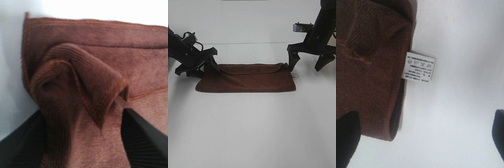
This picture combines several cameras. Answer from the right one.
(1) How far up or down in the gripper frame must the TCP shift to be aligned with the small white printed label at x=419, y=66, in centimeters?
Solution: 2.5 centimetres up
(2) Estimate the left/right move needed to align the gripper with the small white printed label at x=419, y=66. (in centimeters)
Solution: 0.5 centimetres to the left
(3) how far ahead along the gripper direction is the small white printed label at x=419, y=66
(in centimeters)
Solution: about 5.2 centimetres
